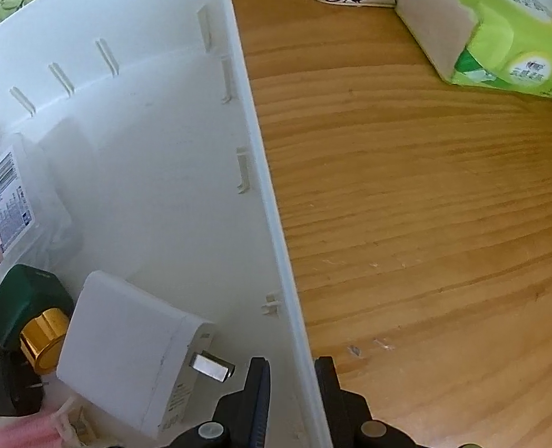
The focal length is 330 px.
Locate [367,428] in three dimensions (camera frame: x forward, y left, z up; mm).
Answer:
(70, -24, -53)

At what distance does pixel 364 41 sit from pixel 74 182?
0.895 ft

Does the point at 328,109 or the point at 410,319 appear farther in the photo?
the point at 328,109

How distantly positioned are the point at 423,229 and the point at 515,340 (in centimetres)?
10.9

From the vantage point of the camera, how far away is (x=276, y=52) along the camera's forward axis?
0.257 meters

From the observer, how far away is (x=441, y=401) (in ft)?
0.544

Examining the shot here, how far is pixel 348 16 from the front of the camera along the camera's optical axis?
0.909ft

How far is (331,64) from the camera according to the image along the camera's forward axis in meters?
0.252

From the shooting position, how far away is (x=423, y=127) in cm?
23.0

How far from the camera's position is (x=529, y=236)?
20.1 centimetres

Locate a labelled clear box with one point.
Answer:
(7, 217)

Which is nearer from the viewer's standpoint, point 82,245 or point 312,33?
point 82,245

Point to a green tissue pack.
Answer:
(498,27)

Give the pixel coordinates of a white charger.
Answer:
[124,359]

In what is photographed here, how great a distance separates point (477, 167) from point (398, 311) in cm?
13.6

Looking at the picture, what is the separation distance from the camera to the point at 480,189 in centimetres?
21.3

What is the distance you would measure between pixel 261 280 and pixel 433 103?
0.202m

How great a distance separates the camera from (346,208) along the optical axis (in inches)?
8.21

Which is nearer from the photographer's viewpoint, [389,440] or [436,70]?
[389,440]

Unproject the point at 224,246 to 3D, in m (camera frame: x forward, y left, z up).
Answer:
(0.196, 0.032, -0.013)
